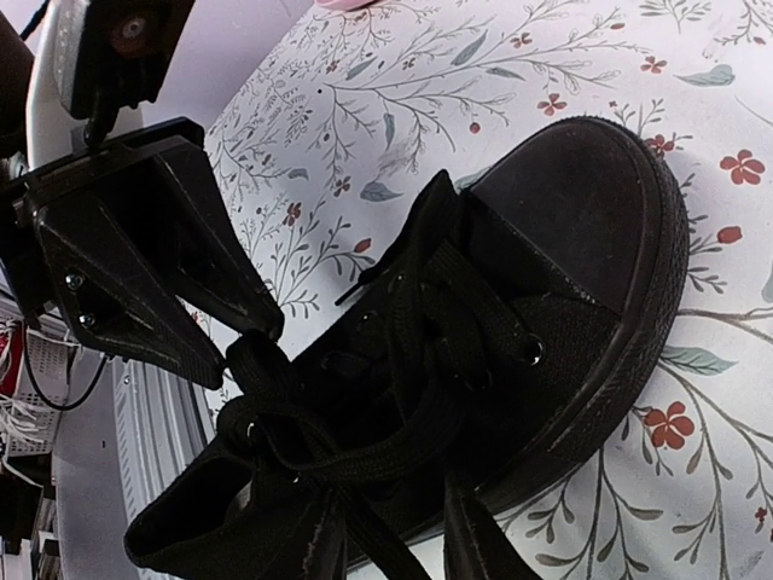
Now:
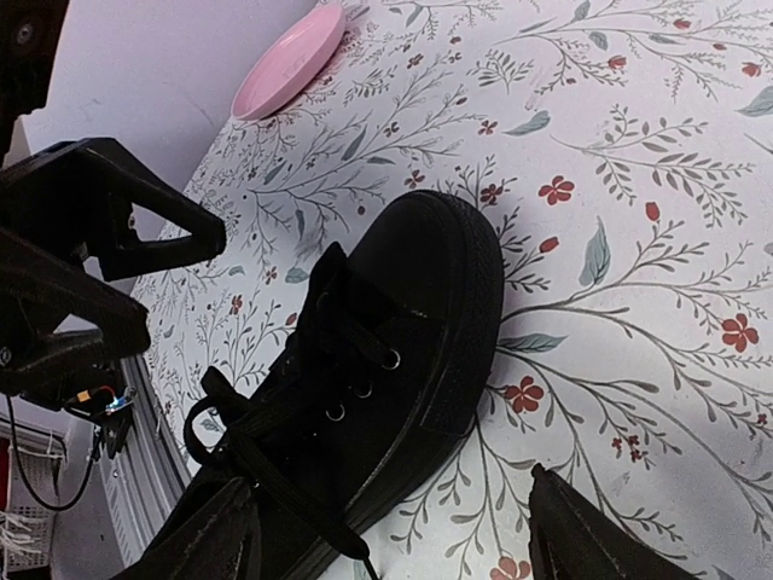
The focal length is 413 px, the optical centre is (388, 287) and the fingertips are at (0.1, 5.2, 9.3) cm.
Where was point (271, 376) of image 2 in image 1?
[337, 329]
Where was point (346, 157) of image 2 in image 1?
[457, 62]
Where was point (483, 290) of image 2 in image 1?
[673, 283]
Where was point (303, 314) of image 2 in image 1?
[399, 256]
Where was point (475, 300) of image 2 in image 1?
[663, 295]
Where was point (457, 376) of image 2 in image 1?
[613, 395]
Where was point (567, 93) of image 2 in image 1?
[754, 53]
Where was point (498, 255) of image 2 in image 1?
[687, 234]
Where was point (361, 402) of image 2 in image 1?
[470, 397]
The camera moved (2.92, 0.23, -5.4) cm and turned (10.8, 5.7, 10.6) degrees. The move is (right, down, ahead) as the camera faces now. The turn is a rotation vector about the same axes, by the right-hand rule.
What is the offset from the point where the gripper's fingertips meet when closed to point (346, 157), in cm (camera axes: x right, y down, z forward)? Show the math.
Match in image 1: (457, 62)
Lens distortion: too large to triangulate
Depth by eye ~ 30.5 cm
Right of the camera ~ -3.2 cm
Down from the camera ~ -10.0 cm
Offset = (right, down, depth) - fingertips = (-3.2, -10.0, 30.5) - (0.1, 5.2, 9.3) = (-3.3, -15.2, 21.2) cm
Between the fingers? no
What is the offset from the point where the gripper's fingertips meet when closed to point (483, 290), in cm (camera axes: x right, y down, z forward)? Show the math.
Match in image 1: (673, 283)
Lens distortion: too large to triangulate
Depth by eye ~ 15.0 cm
Right of the camera = (x - centre x) * depth / focal length = (483 - 388) * 15.0 / 413 = 3.5 cm
Down from the camera = (y - centre y) * depth / focal length = (290 - 287) * 15.0 / 413 = 0.1 cm
Offset = (right, down, depth) - fingertips = (3.5, 0.1, 15.0) - (0.1, 5.2, 9.3) = (3.4, -5.1, 5.7) cm
Between the fingers? no
